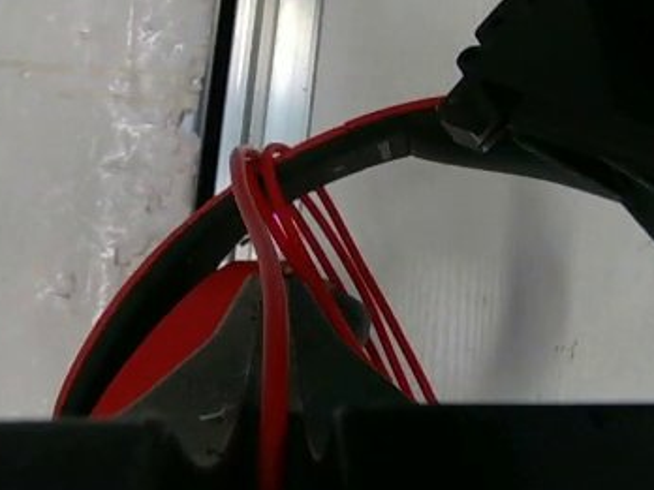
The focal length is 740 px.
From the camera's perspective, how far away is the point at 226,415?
83 millimetres

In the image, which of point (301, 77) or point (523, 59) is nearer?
point (523, 59)

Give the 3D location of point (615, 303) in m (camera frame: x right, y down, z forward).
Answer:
(0.117, 0.023, 0.310)

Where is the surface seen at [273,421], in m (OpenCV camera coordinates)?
(-0.006, 0.019, 0.083)

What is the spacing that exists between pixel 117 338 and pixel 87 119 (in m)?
0.143

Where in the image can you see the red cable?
(269, 243)

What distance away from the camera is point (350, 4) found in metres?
0.308

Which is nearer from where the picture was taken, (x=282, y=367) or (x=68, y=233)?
(x=282, y=367)

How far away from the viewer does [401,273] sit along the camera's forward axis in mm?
311

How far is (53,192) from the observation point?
306 millimetres

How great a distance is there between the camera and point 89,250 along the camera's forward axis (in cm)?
30.6

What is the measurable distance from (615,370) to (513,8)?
0.211 metres

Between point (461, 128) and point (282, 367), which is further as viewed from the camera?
point (461, 128)

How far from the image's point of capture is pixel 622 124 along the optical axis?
0.113 meters

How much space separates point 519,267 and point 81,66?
0.202m

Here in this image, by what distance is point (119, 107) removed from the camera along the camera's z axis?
1.000 ft

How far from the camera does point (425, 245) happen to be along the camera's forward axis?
310mm

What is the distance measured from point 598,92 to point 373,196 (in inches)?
7.67
